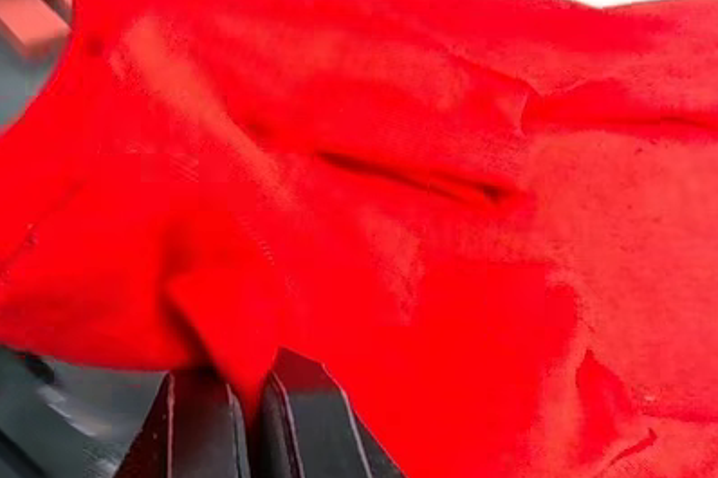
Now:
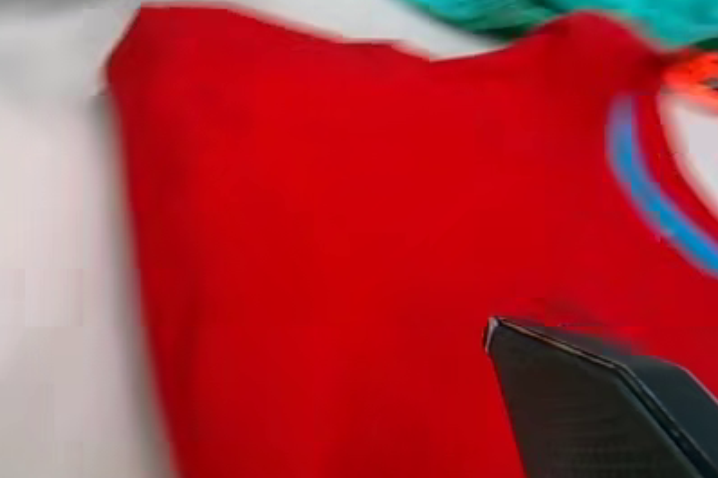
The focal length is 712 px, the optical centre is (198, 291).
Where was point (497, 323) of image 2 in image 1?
on the gripper
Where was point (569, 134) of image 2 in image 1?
out of view
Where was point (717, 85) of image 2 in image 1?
out of view
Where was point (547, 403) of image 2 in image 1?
on the gripper
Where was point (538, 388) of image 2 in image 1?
on the gripper
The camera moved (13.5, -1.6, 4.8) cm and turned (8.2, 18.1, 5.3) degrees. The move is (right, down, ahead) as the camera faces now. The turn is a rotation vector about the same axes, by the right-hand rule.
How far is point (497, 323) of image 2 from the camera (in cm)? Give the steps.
Same point in image 1: it moves with the camera, so can't triangulate
Estimated depth: about 10.1 cm
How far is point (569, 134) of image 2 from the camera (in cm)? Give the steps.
Same point in image 1: out of view, so can't triangulate
Estimated depth: about 28.2 cm
